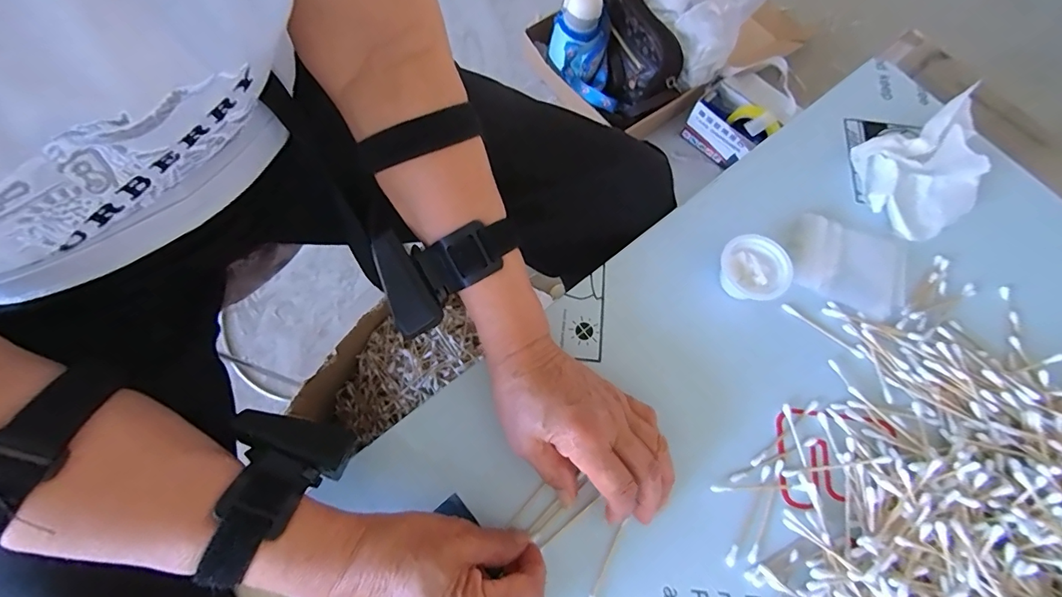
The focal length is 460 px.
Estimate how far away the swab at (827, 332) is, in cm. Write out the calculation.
Edges: (781, 304), (863, 358)
Actual size ~ 8.0 cm
Size in the image = sqrt((863 - 781)**2 + (358 - 304)**2) = 98 px
Depth = focal length * actual size / size in the image = 460 * 8.0 / 98 = 37.6 cm
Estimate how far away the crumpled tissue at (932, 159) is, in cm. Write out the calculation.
Edges: (977, 83), (905, 239)
Actual size ~ 15.0 cm
Size in the image = sqrt((977 - 905)**2 + (239 - 83)**2) = 172 px
Depth = focal length * actual size / size in the image = 460 * 15.0 / 172 = 40.1 cm
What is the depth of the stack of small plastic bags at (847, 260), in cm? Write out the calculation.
Edges: (789, 246), (905, 285)
Actual size ~ 10.3 cm
Size in the image = sqrt((905 - 789)**2 + (285 - 246)**2) = 122 px
Depth = focal length * actual size / size in the image = 460 * 10.3 / 122 = 38.8 cm
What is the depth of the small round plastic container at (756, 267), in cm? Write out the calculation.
Edges: (720, 267), (793, 267)
Actual size ~ 5.9 cm
Size in the image = 793 - 720 = 73 px
Depth = focal length * actual size / size in the image = 460 * 5.9 / 73 = 37.2 cm
